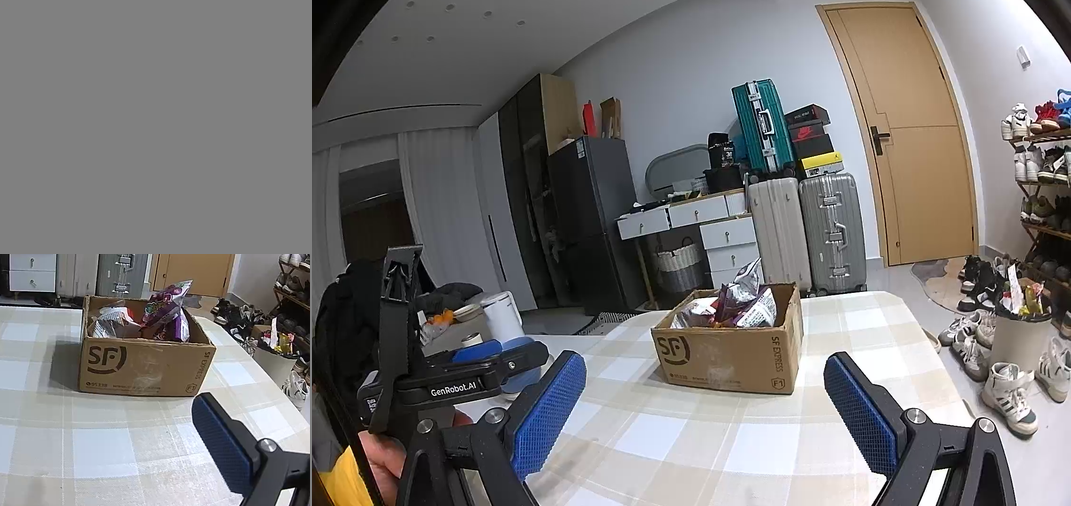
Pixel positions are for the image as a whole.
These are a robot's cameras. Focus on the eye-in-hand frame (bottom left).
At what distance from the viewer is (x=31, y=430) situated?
306 millimetres

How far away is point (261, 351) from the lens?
1.326m

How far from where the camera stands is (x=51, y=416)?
337 millimetres

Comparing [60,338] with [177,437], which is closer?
[177,437]

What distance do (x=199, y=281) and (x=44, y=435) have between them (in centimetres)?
302.3

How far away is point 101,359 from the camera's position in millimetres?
350

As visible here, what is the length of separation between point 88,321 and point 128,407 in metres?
0.158

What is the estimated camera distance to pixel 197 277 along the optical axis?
287.9cm

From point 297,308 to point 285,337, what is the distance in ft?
3.160

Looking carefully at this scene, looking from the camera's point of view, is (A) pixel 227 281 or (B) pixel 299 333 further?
(A) pixel 227 281

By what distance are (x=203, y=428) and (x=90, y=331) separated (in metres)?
0.286

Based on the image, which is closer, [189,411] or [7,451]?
[7,451]

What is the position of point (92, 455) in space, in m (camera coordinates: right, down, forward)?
(-0.077, 0.104, 0.306)

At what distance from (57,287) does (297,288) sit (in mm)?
2201

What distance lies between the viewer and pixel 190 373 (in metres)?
0.401

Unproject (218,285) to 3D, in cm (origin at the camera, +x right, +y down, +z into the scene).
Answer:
(92.0, -122.2, 305.7)

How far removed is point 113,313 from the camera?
39.4 centimetres

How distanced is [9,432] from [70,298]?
1.864m

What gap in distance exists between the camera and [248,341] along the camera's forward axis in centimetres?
188.9

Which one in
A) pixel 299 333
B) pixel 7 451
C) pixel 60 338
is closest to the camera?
pixel 7 451

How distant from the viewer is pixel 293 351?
1.329 meters

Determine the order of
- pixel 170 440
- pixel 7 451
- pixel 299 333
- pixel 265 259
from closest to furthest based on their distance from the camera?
pixel 7 451
pixel 170 440
pixel 299 333
pixel 265 259

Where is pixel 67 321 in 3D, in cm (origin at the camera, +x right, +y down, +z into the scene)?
(-22.8, -15.2, 58.8)
